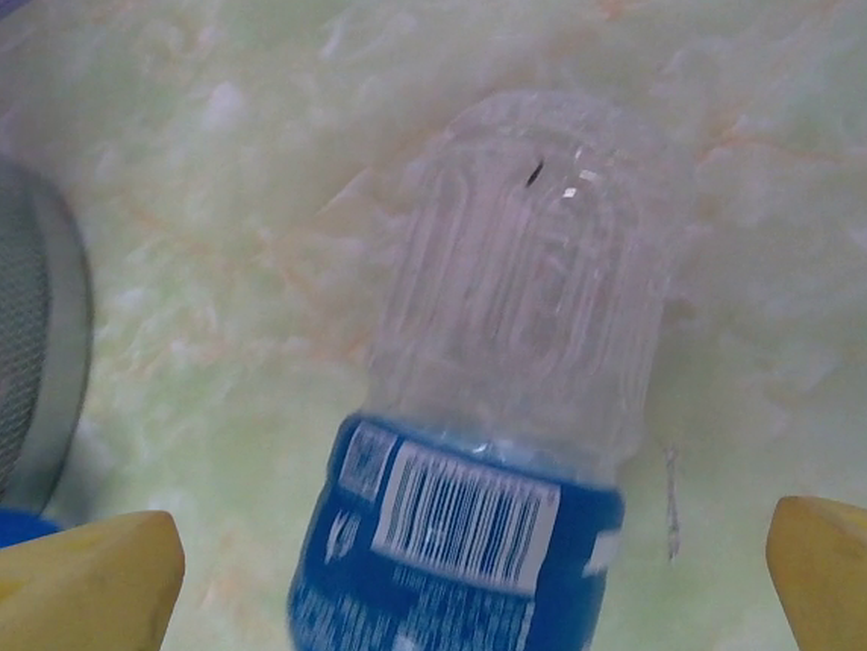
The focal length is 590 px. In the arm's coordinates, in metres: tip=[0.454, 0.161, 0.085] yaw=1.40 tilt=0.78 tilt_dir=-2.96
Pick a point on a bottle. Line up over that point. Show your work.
Bottle: at (463, 539)
Going straight down, the gripper lands at: (487, 531)
Offset right in the image ≈ -0.004 m
Offset up in the image ≈ -0.001 m
Image right, in the arm's axes = (cos(yaw), sin(yaw)) = (cos(1.40), sin(1.40)) = (0.170, 0.985)
Image up, in the arm's axes = (-sin(yaw), cos(yaw)) = (-0.985, 0.170)
Move = offset right · image right + offset up · image up = -0.004 · (0.170, 0.985) + (-0.001) · (-0.985, 0.170) = (0.000, -0.004) m
New position = tip + move = (0.454, 0.161) + (0.000, -0.004) = (0.454, 0.157) m
Length of the move = √(0.000² + (-0.004)²) = 0.004 m
Lined up to begin with (within 0.02 m)? 0.004 < 0.02, so yes
